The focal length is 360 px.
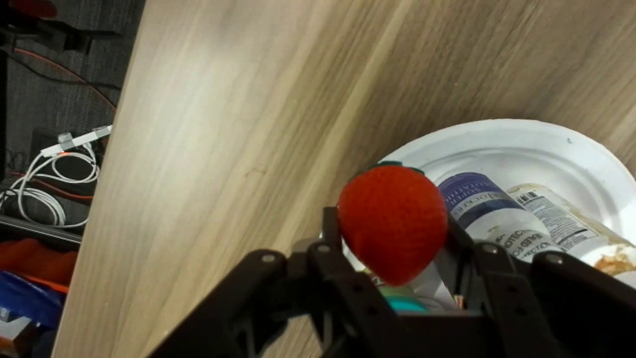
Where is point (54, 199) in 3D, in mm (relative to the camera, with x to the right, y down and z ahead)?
(-1004, 70, 1383)

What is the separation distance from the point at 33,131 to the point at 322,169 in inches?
58.23

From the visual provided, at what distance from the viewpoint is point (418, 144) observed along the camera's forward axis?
8.14 inches

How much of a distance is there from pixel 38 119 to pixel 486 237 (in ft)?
5.09

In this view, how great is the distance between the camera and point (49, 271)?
3.888 ft

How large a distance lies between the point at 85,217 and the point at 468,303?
1.61 metres

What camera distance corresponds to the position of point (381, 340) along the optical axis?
0.08m

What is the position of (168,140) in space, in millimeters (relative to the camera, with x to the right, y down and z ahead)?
(-92, -25, 223)

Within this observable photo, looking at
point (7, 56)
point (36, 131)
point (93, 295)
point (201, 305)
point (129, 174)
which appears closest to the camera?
point (201, 305)

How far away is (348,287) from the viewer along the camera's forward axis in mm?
97

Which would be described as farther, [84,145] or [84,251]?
[84,145]

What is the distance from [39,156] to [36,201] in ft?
0.65

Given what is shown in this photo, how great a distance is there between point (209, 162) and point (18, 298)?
4.006ft

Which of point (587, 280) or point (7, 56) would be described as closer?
point (587, 280)

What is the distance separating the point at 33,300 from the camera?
42.92 inches

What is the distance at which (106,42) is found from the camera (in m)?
1.19

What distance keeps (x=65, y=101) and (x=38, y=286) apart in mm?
613

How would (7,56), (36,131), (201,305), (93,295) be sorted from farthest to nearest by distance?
(36,131)
(7,56)
(93,295)
(201,305)

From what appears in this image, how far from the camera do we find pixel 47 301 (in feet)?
3.65

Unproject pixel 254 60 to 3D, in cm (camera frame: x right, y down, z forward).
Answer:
(-3.7, -6.8, 20.7)

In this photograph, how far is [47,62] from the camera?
120.9cm

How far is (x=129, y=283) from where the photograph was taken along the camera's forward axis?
26.1 cm

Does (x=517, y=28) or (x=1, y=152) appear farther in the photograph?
(x=1, y=152)
